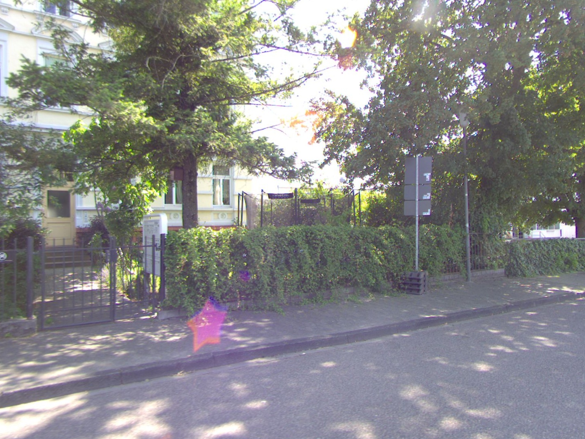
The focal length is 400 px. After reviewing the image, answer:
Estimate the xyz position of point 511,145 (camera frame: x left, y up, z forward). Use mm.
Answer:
(-5148, 1682, 9747)

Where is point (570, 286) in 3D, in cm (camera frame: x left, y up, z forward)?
(-661, -154, 995)

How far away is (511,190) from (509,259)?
76.0 inches

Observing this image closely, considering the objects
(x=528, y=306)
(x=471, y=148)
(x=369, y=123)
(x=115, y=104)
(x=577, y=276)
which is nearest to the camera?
(x=115, y=104)

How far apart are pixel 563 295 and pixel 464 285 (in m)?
2.01

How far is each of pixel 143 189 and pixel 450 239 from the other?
30.2ft

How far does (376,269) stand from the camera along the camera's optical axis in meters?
9.03

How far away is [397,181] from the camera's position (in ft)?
38.5

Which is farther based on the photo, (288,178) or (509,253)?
(509,253)

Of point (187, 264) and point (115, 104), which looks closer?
point (115, 104)

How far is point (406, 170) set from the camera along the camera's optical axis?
31.3 feet

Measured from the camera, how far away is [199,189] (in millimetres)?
18925

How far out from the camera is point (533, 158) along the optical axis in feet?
39.3

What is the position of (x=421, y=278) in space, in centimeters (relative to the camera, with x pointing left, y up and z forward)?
(-281, -125, 897)

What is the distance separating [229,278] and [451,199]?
24.5 feet

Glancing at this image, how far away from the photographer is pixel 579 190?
1557cm

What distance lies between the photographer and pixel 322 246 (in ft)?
26.6

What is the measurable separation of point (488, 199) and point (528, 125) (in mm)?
2384

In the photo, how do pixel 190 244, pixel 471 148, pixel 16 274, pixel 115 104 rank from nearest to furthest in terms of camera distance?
pixel 115 104 → pixel 190 244 → pixel 16 274 → pixel 471 148

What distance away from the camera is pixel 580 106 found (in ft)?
34.4

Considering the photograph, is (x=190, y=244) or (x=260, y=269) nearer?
(x=190, y=244)

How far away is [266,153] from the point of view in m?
6.56

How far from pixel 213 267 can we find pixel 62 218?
1215cm
